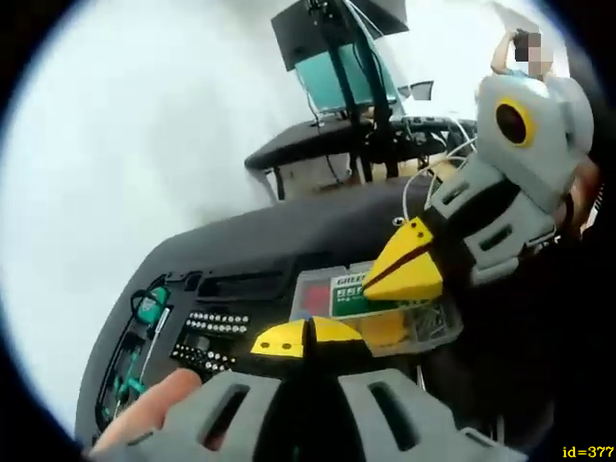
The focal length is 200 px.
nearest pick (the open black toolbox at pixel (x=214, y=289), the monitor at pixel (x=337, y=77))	the open black toolbox
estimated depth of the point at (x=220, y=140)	32.6 inches
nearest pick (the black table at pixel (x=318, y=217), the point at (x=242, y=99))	the black table at pixel (x=318, y=217)
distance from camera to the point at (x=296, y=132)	46.0 inches
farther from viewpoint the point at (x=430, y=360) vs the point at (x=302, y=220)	the point at (x=302, y=220)
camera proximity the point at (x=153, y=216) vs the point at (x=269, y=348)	the point at (x=269, y=348)
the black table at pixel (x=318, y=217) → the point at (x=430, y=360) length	8.7 inches
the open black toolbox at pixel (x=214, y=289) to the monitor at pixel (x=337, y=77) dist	29.7 inches
